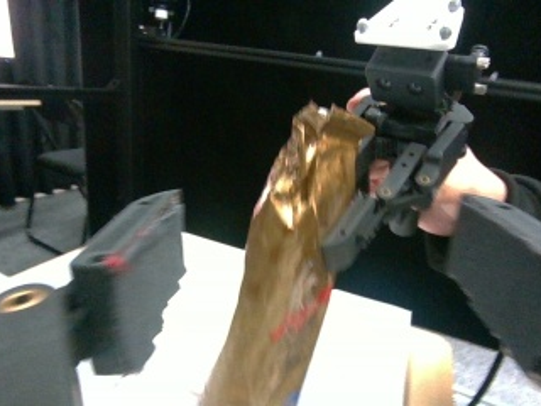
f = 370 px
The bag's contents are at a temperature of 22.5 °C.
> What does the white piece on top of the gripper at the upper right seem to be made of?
It seems to be made of hard plastic.
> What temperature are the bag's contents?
22.5 °C
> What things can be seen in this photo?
A shiny bag, grippers, a hand, a white table, a chair
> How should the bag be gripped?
Gently, so it doesn't tear or get crushed
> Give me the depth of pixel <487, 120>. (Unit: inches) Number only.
42.8
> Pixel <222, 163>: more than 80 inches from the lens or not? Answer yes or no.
no
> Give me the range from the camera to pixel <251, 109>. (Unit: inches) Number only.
50.7
